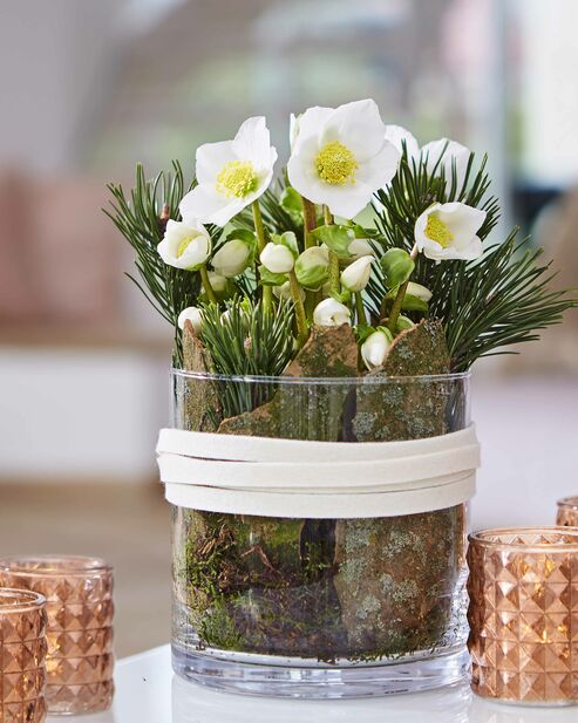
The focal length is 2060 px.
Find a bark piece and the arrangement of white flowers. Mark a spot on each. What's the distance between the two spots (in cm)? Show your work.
Bark piece: pixel (304, 396), depth ≈ 123.9 cm
Arrangement of white flowers: pixel (332, 244), depth ≈ 128.1 cm
Difference in the image plane ≈ 9.6 cm
Depth difference = 128.1 - 123.9 = 4.2 cm
Straight-line distance = sqrt(difference in the image plane^2 + depth difference^2) = sqrt(9.6^2 + 4.2^2) = 10.5 cm
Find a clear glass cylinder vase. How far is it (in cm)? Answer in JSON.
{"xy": [325, 563], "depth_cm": 124.0}
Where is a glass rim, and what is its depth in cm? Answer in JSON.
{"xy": [319, 379], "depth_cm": 123.4}
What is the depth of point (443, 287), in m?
1.338
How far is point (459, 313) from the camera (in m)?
1.327
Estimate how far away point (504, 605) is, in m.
1.277
